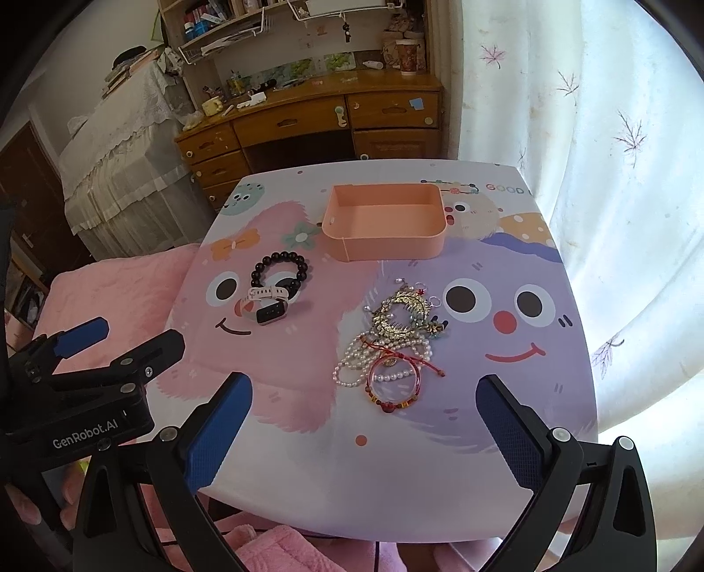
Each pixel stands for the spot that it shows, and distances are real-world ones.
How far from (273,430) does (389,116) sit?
1.03m

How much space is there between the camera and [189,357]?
350 millimetres

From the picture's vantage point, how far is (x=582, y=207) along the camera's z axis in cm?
27.0

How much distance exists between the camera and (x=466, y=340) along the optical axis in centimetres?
31.4

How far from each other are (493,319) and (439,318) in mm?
74

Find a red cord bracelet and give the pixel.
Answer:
(396, 374)

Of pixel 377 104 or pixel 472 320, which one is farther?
pixel 377 104

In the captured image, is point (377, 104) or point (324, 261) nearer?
point (324, 261)

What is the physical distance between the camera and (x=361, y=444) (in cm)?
26.9

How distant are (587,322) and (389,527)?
0.37 m

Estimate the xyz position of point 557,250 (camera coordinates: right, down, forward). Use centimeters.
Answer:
(32.9, -8.9, 36.5)

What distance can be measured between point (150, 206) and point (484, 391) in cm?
170.6

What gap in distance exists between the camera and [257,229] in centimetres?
47.4

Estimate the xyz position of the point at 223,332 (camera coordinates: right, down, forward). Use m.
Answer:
(-0.211, 0.045, 0.366)

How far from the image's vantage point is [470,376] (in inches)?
11.45

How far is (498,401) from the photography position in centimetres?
8.9

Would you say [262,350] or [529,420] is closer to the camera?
[529,420]

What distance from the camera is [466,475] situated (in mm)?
233
